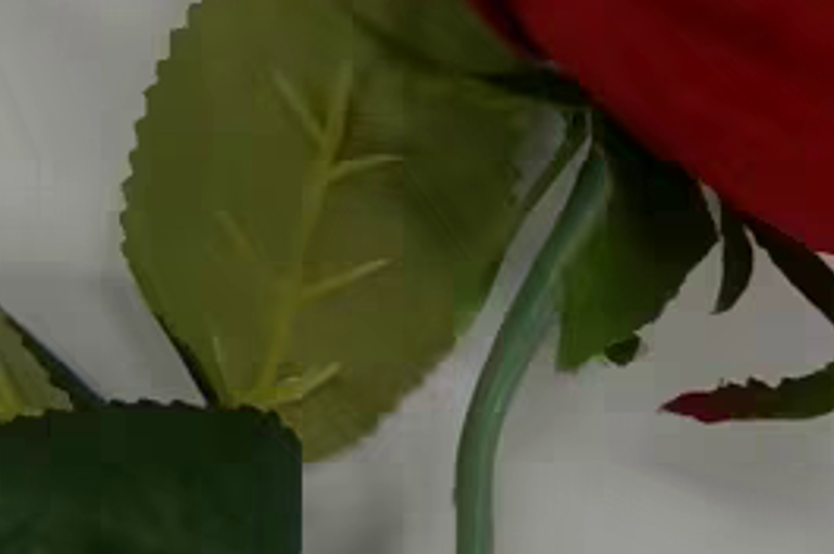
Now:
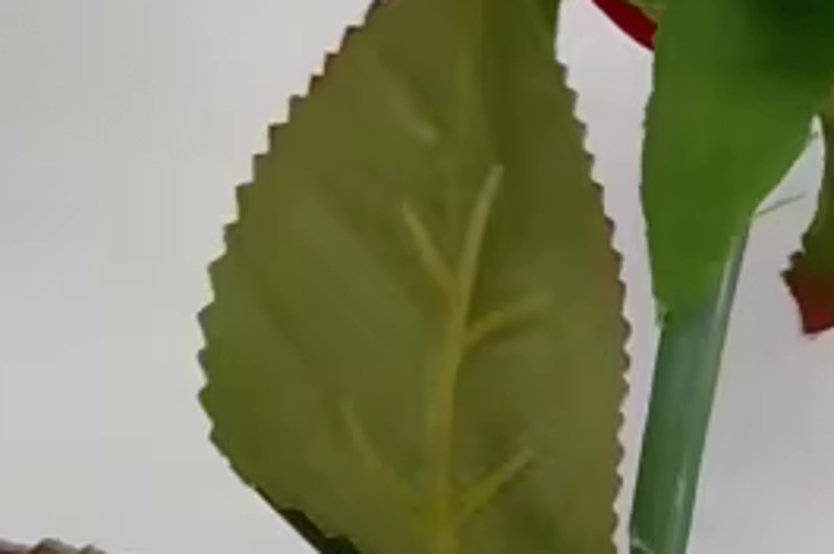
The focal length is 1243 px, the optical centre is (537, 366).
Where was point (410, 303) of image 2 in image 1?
moved
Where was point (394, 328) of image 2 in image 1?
moved
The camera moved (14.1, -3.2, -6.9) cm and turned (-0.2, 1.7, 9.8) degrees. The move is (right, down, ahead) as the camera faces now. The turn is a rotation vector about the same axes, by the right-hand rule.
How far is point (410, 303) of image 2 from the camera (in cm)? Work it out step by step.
Same point in image 1: it moved, so can't triangulate
Depth by eye ≈ 9.0 cm
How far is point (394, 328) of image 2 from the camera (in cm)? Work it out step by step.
Same point in image 1: it moved, so can't triangulate
Depth by eye ≈ 9.0 cm
